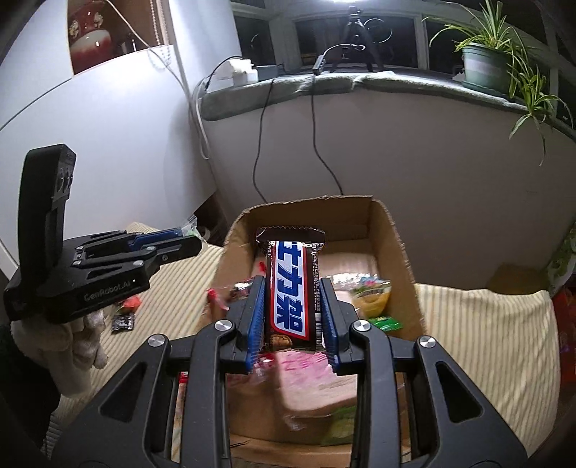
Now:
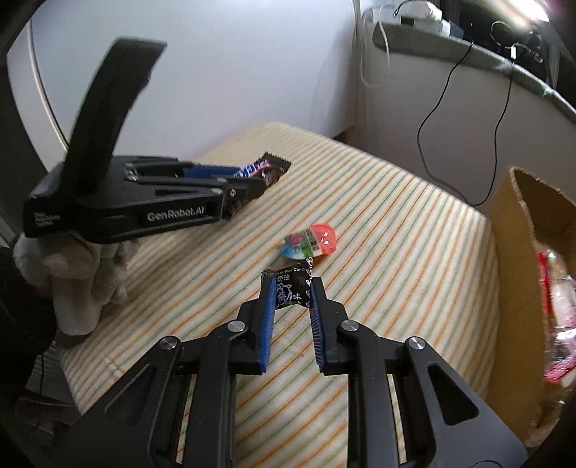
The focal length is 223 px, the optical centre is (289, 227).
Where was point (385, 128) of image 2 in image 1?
[234, 186]
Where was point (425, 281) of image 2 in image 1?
[177, 317]
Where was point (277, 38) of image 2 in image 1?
[120, 156]
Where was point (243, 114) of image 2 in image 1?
[114, 222]
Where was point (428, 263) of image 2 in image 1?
[181, 306]
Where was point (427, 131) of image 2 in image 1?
[262, 176]
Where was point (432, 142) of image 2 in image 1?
[269, 185]
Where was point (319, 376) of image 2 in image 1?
hidden
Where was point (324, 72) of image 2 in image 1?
[168, 162]
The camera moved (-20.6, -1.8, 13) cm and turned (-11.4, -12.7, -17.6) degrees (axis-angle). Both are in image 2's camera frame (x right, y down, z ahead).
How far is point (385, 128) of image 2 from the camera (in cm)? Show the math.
Match in image 1: (234, 186)
Lens distortion: too large to triangulate
Depth ~ 49.3 cm
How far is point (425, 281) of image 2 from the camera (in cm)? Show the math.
Match in image 1: (177, 317)
Lens distortion: too large to triangulate
Depth ~ 14.2 cm
